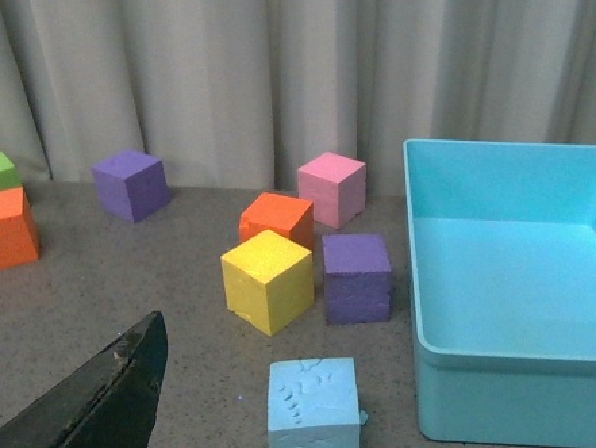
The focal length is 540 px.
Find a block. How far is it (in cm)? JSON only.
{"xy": [268, 272], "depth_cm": 46.7}
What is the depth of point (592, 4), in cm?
61.7
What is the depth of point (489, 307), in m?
0.515
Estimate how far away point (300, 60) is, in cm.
65.2
